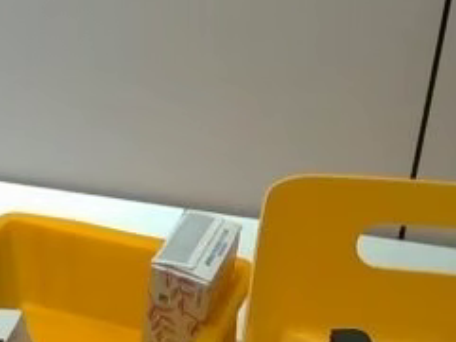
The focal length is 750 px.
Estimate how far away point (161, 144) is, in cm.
64.7
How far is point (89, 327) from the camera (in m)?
0.51
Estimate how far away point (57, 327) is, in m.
0.51
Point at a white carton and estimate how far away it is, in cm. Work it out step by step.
Position in the image: (193, 263)
Edges: (150, 288), (205, 318)
Apparent size = √((205 - 150)² + (318 - 288)²) = 63 px
True size ≈ 3.3 cm
Depth = focal length × true size / apparent size = 750 × 3.3 / 63 = 39.3 cm
